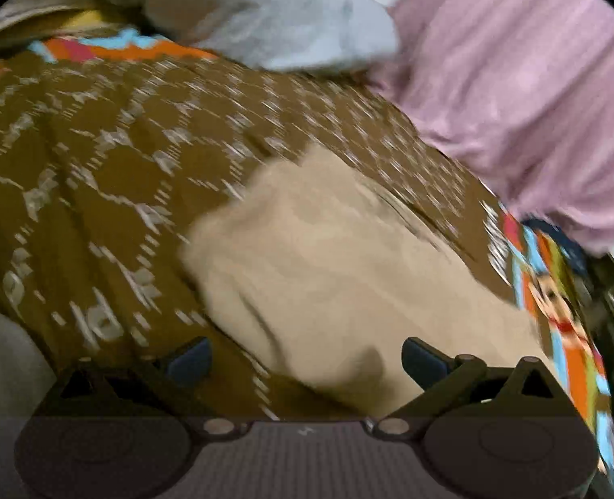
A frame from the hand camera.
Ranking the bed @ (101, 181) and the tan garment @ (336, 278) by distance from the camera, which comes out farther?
tan garment

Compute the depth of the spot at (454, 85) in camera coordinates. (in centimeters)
94.6

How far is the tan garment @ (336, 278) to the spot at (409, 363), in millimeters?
125

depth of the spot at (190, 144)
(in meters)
0.288

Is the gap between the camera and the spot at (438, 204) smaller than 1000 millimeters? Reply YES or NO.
YES

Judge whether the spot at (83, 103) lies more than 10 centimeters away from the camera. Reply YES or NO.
YES

